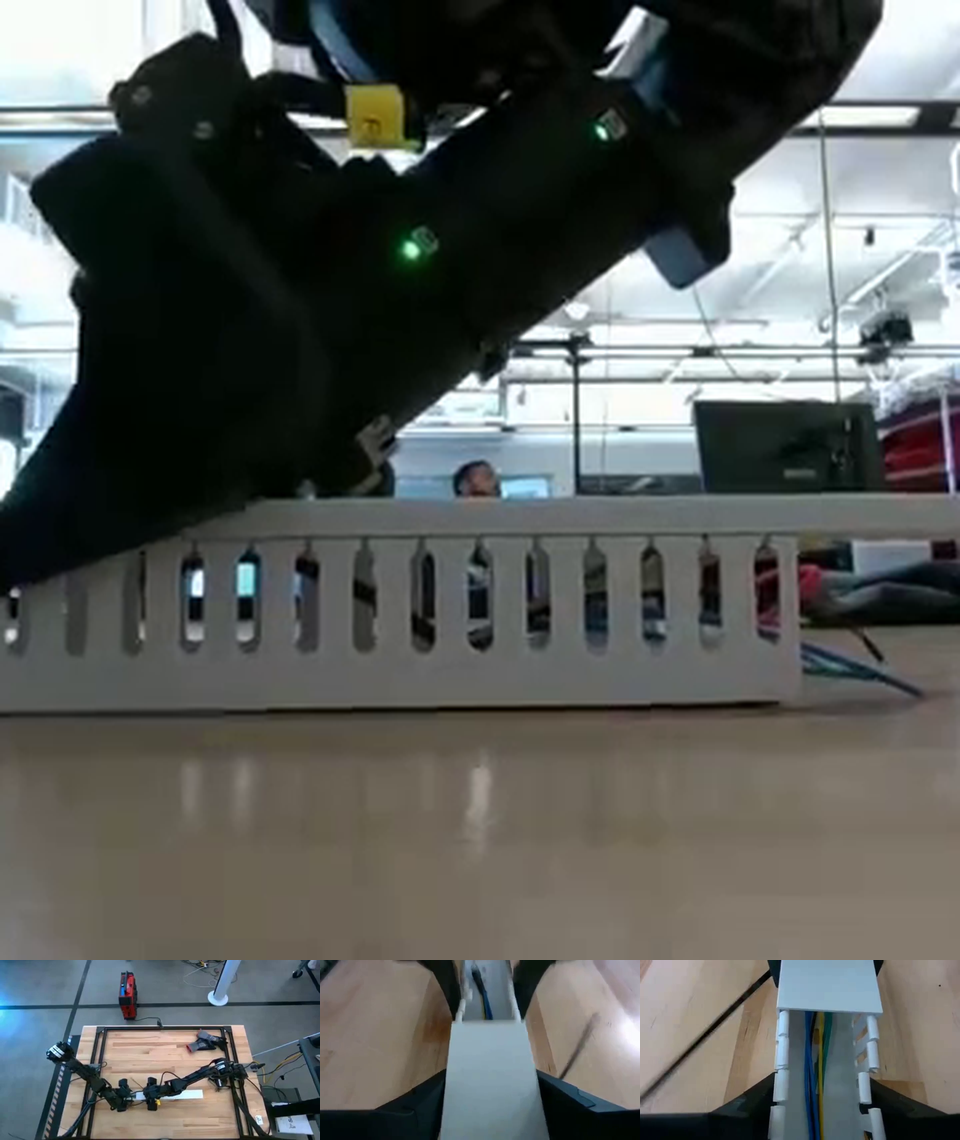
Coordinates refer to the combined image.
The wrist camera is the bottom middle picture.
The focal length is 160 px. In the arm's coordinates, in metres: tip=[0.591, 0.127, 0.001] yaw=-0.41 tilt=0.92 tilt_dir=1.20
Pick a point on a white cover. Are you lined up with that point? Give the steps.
White cover: pixel (490, 1075)
Going straight down, the gripper lands at: (495, 1077)
Gap right in the image ≈ -0.003 m
Gap up in the image ≈ -0.005 m
Image right, in the arm's axes = (cos(yaw), sin(yaw)) = (cos(-0.41), sin(-0.41)) = (0.917, -0.399)
Image up, in the arm's axes = (-sin(yaw), cos(yaw)) = (0.399, 0.917)
Move = gap right × image right + gap up × image up = -0.003 × (0.917, -0.399) + (-0.005) × (0.399, 0.917) = (-0.005, -0.003) m
Target = tip + move = (0.591, 0.127) + (-0.005, -0.003) = (0.586, 0.124) m
Length of the move = √((-0.005)² + (-0.003)²) = 0.006 m
Lined up (within 0.02 m)? 0.006 < 0.02, so yes
